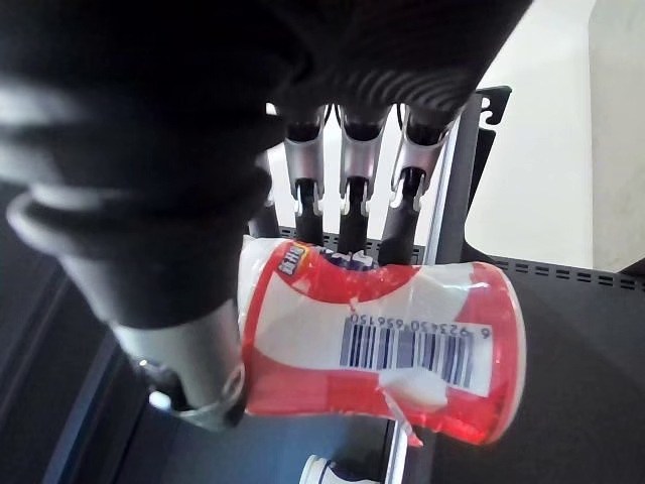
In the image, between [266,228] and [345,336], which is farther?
[266,228]

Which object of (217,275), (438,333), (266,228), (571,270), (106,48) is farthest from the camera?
(571,270)

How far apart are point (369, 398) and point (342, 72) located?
0.088 metres

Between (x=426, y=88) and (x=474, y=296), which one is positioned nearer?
(x=426, y=88)

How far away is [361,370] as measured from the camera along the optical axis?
9.3cm

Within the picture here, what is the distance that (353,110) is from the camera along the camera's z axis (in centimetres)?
11.9

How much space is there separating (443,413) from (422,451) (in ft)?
0.463

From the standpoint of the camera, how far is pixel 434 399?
0.293 feet

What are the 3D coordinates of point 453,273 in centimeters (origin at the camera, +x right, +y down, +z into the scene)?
(4.7, 0.7, 10.4)

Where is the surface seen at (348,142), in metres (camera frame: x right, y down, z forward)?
(0.015, -0.049, 0.135)

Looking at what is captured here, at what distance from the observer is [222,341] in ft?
0.239

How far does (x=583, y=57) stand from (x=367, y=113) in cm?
112.2

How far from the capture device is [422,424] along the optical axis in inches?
3.66

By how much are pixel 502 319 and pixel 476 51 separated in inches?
2.78

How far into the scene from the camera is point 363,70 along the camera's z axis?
64 millimetres

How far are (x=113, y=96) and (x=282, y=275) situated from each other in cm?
7.0

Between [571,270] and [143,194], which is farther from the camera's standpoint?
[571,270]

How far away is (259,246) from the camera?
0.354 ft

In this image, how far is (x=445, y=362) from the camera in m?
0.090

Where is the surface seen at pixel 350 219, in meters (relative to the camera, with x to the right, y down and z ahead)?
(0.018, -0.017, 0.156)

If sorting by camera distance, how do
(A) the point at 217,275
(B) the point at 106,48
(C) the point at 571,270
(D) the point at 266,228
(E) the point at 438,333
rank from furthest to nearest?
(C) the point at 571,270, (D) the point at 266,228, (E) the point at 438,333, (A) the point at 217,275, (B) the point at 106,48

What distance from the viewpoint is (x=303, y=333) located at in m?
0.096
